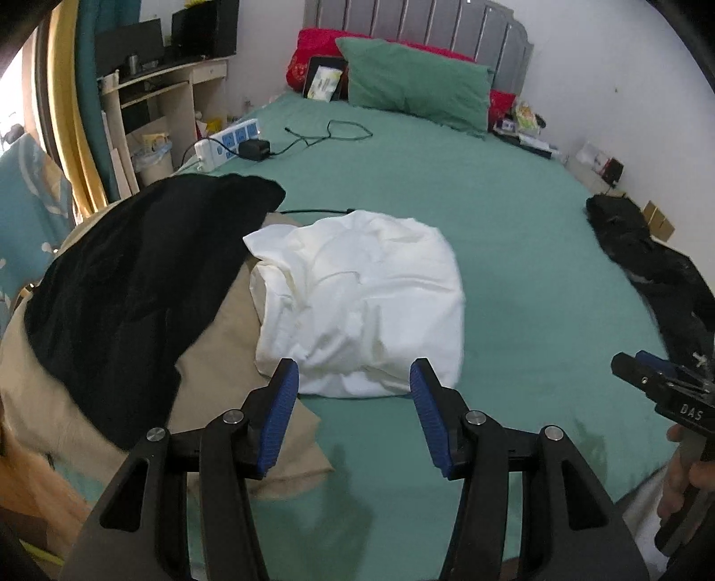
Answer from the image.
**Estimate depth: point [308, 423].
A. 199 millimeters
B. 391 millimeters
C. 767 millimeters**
A

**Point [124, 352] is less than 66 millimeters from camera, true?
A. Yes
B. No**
B

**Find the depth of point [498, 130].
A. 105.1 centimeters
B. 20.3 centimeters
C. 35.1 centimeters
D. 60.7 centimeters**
A

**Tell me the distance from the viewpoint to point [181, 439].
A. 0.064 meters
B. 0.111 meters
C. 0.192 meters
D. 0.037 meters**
A

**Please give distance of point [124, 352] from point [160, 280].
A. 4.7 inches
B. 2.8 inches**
B

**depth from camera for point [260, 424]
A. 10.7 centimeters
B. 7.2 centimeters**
B

